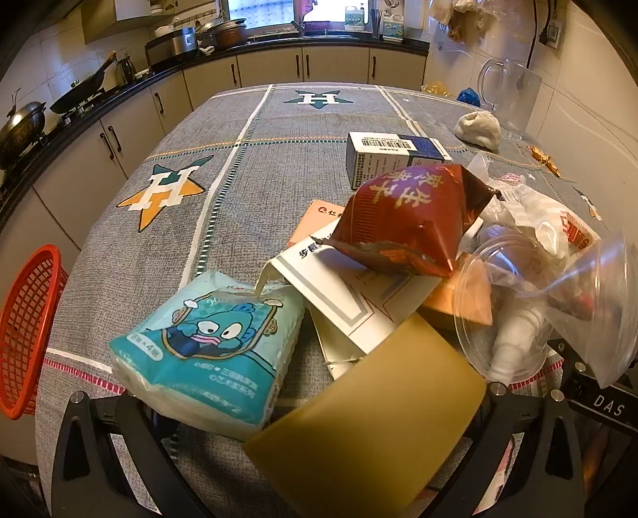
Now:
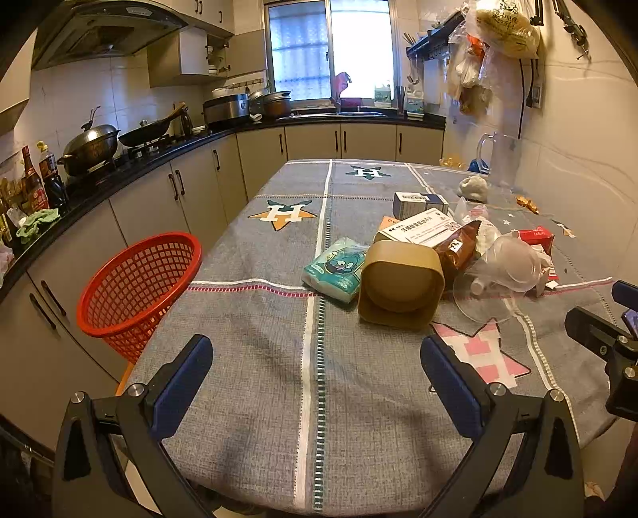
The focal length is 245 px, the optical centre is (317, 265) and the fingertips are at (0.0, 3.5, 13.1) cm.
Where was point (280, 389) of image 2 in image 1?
out of view
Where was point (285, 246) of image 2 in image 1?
[141, 269]
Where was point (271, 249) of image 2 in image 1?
[121, 277]
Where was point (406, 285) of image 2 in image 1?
out of view
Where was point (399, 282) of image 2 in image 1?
out of view
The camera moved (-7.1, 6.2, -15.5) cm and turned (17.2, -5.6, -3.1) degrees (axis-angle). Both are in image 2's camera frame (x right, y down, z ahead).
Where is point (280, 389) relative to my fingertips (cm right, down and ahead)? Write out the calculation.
Match in image 1: out of view, so can't triangulate
Estimated depth ~ 15.1 cm
Right of the camera ~ -2.5 cm
Down from the camera ~ 8.5 cm
From the fingertips = (right, down, depth) - fingertips = (-2.5, 8.5, 15.1) - (0.0, 3.5, 13.1) = (-2.5, 5.0, 2.0) cm
Between the fingers? no
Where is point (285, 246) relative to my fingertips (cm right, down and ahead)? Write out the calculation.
Match in image 1: (141, 269)
Lens distortion: too large to triangulate
Estimated depth ~ 29.3 cm
Right of the camera = (x - centre x) * depth / focal length = (285 - 317) * 29.3 / 245 = -3.8 cm
Down from the camera = (y - centre y) * depth / focal length = (246 - 265) * 29.3 / 245 = -2.3 cm
From the fingertips = (right, down, depth) - fingertips = (-3.8, -2.3, 29.3) - (0.0, 3.5, 13.1) = (-3.8, -5.8, 16.2) cm
Between the fingers? no
